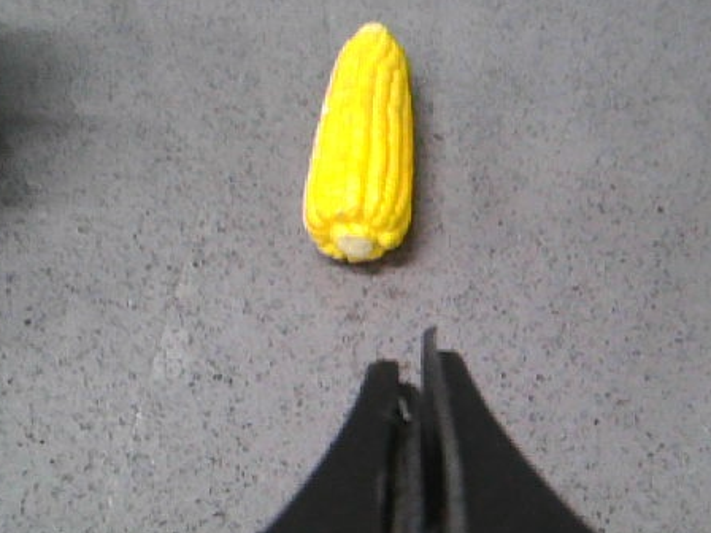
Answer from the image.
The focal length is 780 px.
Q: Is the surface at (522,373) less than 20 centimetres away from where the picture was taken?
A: Nope
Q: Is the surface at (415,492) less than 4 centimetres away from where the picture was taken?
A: Nope
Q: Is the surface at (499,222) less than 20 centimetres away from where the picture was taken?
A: Nope
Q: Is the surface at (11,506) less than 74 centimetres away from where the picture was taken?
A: Yep
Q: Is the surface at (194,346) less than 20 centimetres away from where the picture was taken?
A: Nope
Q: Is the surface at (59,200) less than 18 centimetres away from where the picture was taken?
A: Nope
